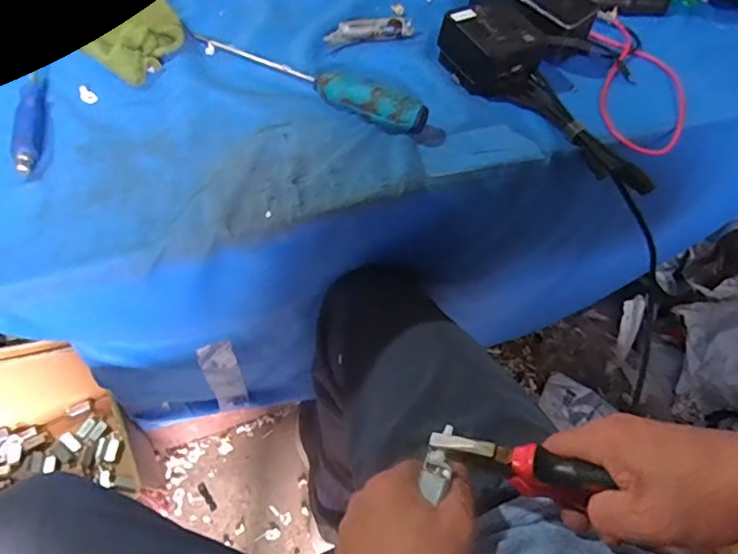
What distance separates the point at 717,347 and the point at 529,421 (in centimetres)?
67.0

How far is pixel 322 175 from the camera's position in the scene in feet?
1.485

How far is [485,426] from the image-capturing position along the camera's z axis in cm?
44.8

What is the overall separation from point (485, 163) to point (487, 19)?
15.0 centimetres

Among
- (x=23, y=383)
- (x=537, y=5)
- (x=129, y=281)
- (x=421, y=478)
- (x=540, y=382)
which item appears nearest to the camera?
(x=421, y=478)

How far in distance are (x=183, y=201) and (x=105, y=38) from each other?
0.689ft

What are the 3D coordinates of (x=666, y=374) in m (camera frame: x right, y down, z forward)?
(0.542, 0.178, 0.994)

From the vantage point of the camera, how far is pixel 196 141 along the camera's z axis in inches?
18.17

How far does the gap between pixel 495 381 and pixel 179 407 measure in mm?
488

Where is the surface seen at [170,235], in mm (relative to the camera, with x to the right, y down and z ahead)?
(-147, -30, 406)

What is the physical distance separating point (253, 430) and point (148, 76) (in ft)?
2.128

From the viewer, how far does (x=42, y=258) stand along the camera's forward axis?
0.391 meters

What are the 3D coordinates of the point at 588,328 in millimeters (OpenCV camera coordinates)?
(427, 100, 1064)

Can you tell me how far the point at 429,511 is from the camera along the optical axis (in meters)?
0.326

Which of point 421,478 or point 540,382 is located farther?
point 540,382

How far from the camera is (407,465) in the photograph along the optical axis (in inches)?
14.08

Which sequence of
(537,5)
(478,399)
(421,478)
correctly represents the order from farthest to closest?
(537,5) > (478,399) > (421,478)

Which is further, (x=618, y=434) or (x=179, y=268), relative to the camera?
(x=179, y=268)

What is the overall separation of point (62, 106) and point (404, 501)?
422mm

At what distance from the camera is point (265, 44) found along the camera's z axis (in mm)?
546

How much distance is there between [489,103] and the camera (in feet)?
1.711

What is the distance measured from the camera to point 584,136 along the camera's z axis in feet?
1.657

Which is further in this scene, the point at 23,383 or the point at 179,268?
the point at 23,383
